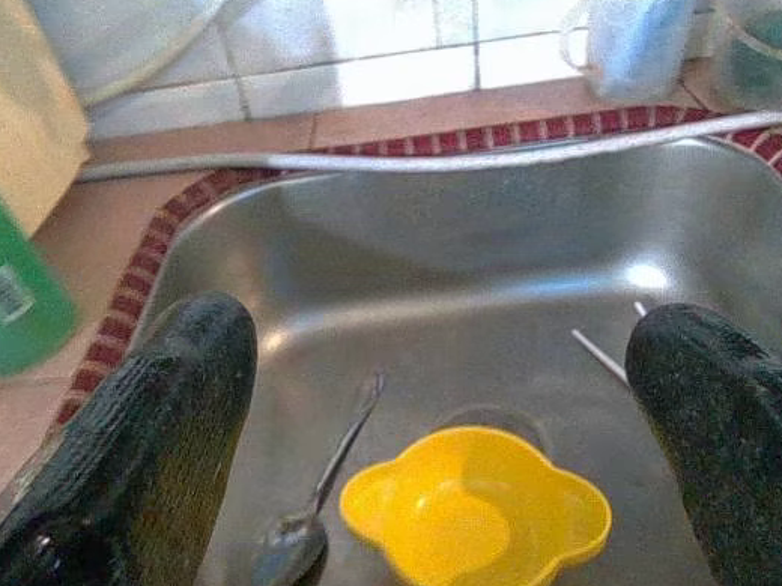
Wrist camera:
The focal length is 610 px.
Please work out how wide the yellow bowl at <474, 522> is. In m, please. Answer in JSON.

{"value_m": 0.109}

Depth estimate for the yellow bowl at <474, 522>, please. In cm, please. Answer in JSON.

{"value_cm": 36.7}

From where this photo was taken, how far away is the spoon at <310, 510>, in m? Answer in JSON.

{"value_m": 0.405}

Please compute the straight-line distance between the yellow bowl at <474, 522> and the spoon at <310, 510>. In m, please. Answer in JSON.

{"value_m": 0.112}

